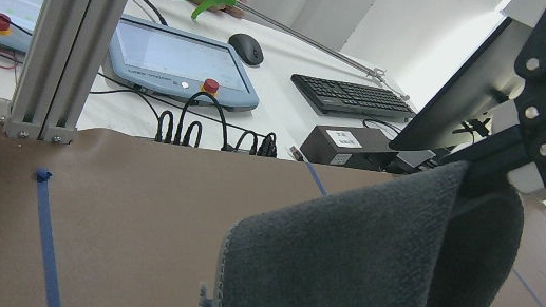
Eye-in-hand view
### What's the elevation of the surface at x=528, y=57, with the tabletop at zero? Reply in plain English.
Relative to the tabletop, the height of the surface at x=528, y=57 is 384mm.

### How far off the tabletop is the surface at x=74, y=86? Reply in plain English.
Measured up from the tabletop, the surface at x=74, y=86 is at 84mm.

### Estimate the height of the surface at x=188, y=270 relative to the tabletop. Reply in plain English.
The surface at x=188, y=270 is 0mm above the tabletop.

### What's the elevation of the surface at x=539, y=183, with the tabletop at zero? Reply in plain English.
Measured up from the tabletop, the surface at x=539, y=183 is at 351mm.

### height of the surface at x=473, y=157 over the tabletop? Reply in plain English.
Relative to the tabletop, the height of the surface at x=473, y=157 is 336mm.

